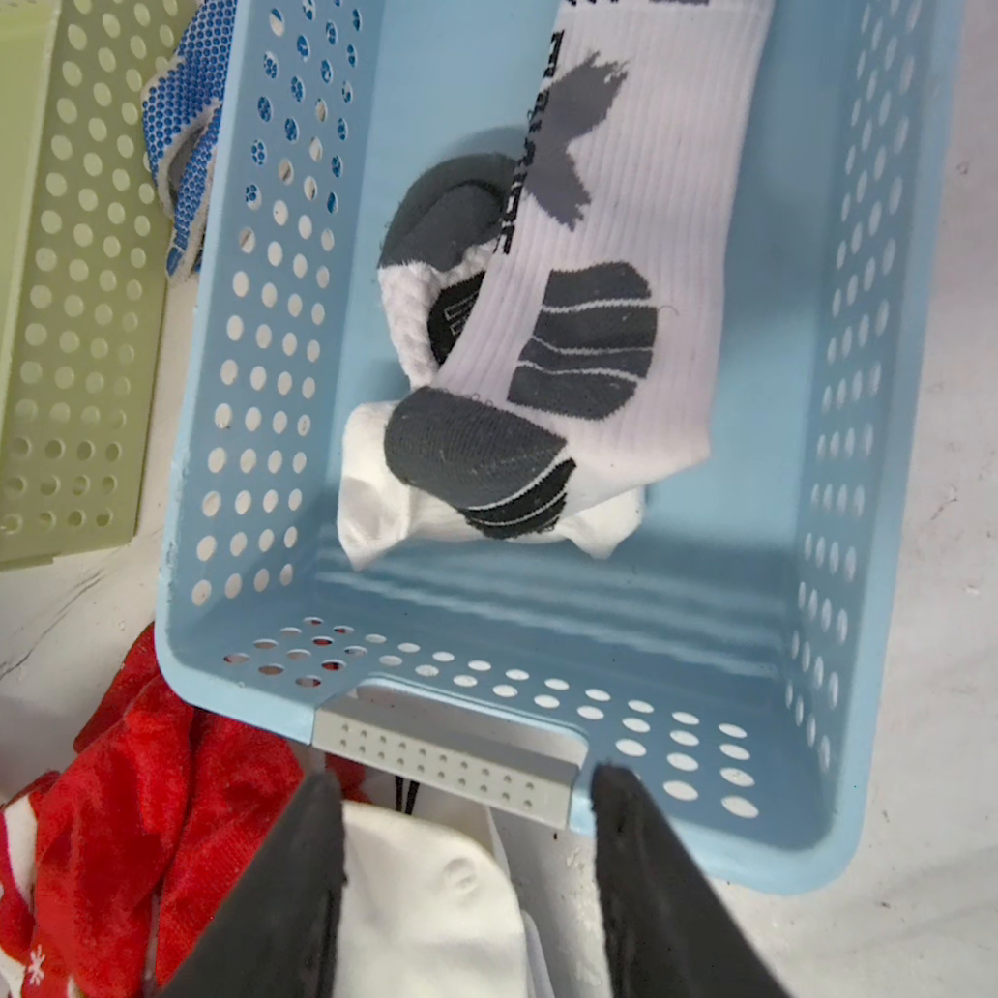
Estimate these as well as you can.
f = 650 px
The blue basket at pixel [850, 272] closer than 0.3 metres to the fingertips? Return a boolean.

True

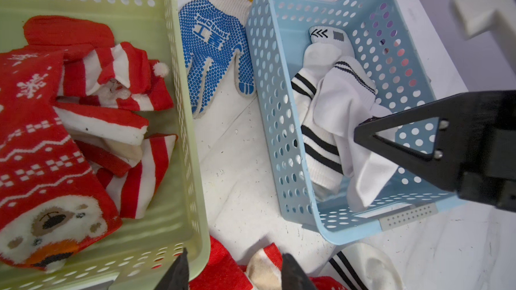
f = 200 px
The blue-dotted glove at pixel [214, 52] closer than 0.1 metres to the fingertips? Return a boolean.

False

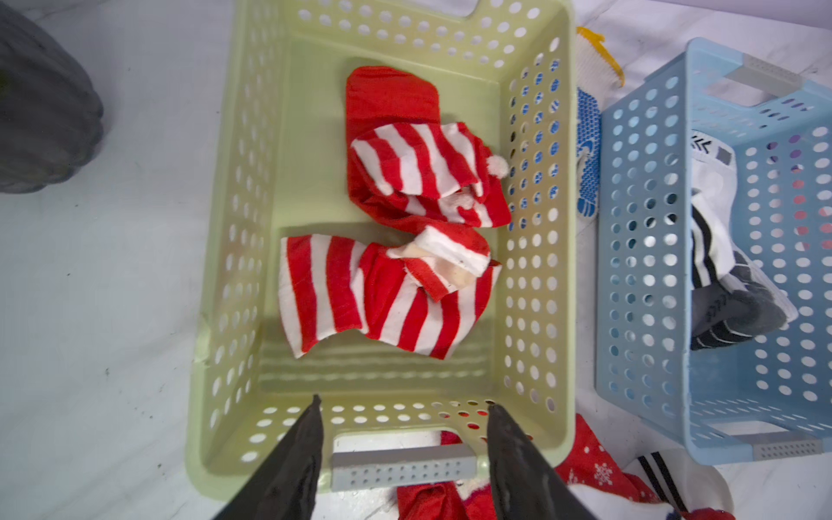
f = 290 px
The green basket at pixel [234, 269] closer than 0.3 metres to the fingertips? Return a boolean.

True

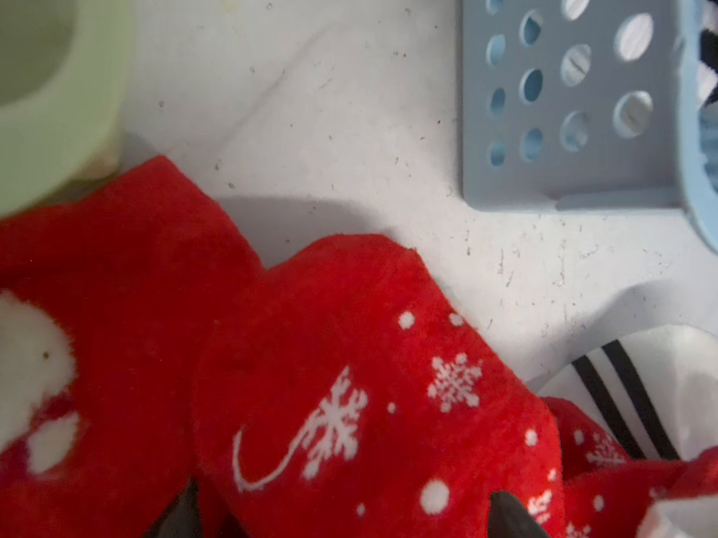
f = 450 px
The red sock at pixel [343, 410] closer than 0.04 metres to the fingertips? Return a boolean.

True

